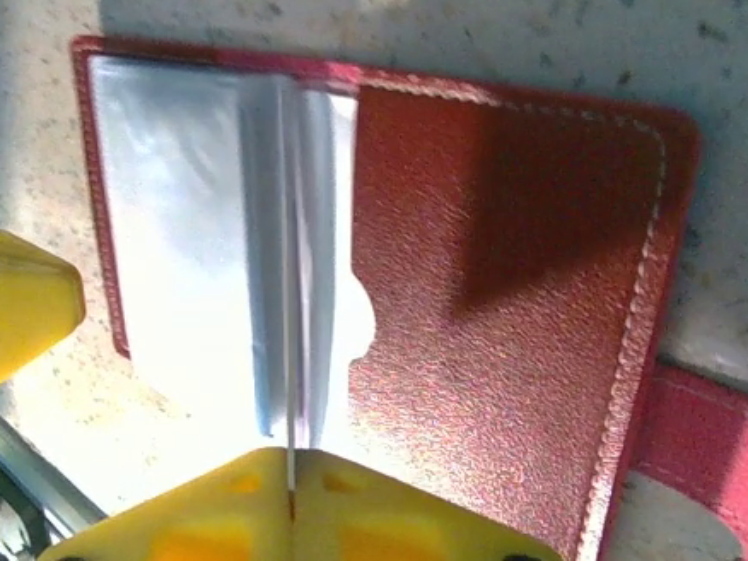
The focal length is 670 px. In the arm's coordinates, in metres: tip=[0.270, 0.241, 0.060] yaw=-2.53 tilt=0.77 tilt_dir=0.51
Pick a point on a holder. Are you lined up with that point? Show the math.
Holder: at (504, 264)
Where the gripper would land if it went straight down: (467, 352)
Error right in the picture: about 0.005 m
Error up in the picture: about 0.020 m
Picture right, in the arm's axes = (cos(yaw), sin(yaw)) = (cos(-2.53), sin(-2.53)) = (-0.819, -0.574)
Picture up, in the arm's axes = (-sin(yaw), cos(yaw)) = (0.574, -0.819)
Move = error right * picture right + error up * picture up = 0.005 * (-0.819, -0.574) + 0.020 * (0.574, -0.819) = (0.007, -0.019) m
New position = tip + move = (0.270, 0.241) + (0.007, -0.019) = (0.277, 0.222) m
Length of the move = sqrt(0.007^2 + (-0.019)^2) = 0.02025 m
Lined up (within 0.02 m)? 0.02025 >= 0.02, so no
